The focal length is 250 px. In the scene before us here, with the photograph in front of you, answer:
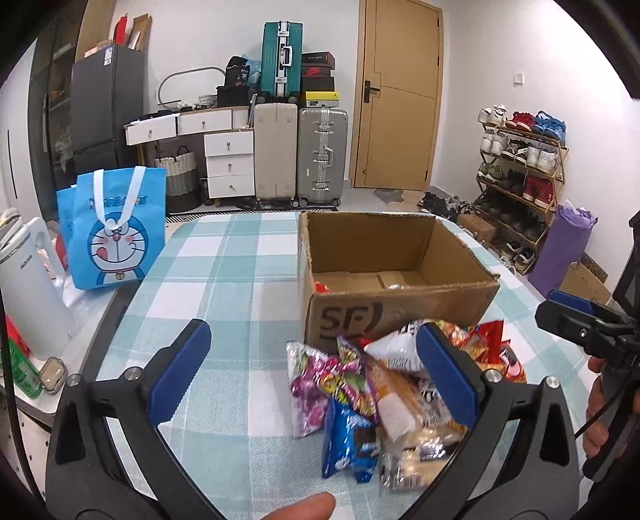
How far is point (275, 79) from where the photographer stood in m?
1.374

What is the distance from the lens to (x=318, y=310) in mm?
191

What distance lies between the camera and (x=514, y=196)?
3.844 ft

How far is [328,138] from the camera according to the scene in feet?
5.230

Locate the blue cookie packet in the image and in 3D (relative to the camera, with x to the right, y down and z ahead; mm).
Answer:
(347,444), at (23, 129, 124)

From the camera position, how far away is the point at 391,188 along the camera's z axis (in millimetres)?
2447

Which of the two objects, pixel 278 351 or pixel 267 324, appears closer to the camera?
pixel 278 351

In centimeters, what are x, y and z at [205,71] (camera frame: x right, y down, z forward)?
(-88.7, -147.6, 149.0)

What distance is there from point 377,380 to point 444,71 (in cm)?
289.5

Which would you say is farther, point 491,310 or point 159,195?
point 159,195

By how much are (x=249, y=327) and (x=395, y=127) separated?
2.407 metres

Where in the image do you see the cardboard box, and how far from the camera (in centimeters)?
[399,308], 20.3 centimeters

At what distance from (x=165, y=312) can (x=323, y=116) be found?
1605 mm

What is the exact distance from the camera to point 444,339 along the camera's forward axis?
0.087m

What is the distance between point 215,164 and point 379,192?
5.042ft

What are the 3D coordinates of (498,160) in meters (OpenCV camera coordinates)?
(1.390, -0.668, 1.368)

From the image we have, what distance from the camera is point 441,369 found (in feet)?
0.258

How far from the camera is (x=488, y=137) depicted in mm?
1283

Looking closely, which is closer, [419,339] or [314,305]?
[419,339]

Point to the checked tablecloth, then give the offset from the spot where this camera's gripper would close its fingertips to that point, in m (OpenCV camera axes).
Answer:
(224, 280), offset (-0.133, 0.012, 0.224)

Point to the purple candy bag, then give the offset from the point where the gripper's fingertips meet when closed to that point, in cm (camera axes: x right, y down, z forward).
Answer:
(310,384), offset (-0.2, 7.2, 4.4)
